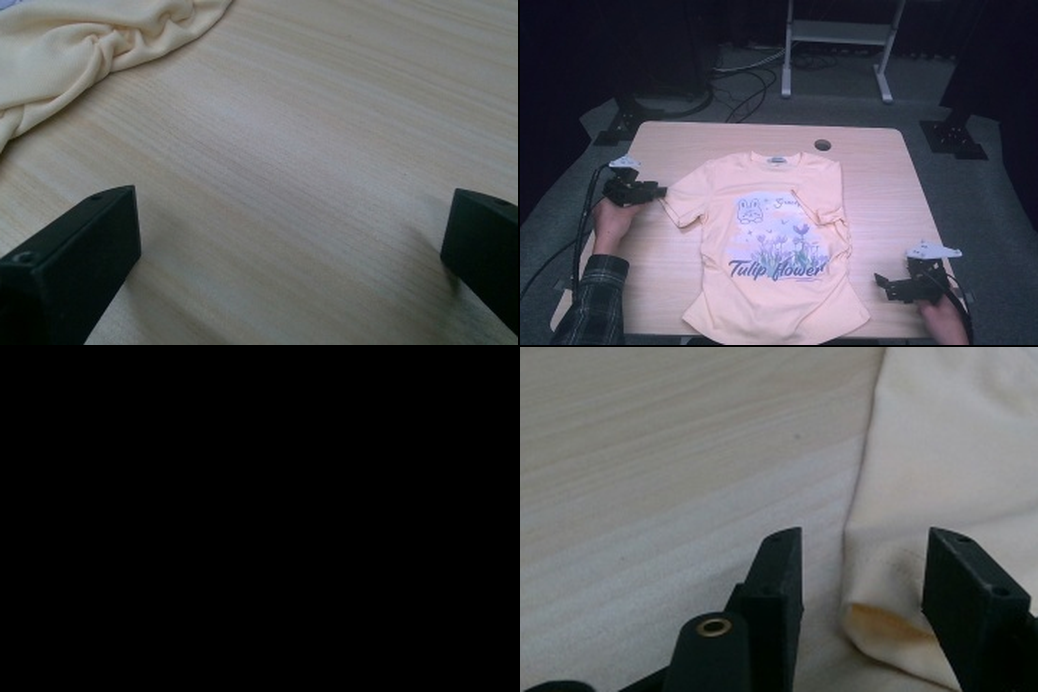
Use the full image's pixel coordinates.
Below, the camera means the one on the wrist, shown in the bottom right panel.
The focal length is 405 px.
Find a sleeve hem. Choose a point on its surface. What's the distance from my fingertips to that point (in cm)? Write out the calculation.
Where the fingertips would meet: pixel (864, 561), depth: about 11.4 cm
Sleeve hem: pixel (882, 620), depth: about 12.0 cm
Forward = object depth - fingertip depth = 12.0 - 11.4 = 0.6 cm
Right of the fingertips: about 0.6 cm
Down from the fingertips: about 1.8 cm
Total distance = sqrt(forward^2 + right^2 + down^2) = sqrt(0.6^2 + 0.6^2 + 1.8^2) = 2.0 cm
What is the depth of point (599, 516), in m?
0.13
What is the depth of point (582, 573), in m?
0.12
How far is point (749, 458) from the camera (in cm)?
14.6
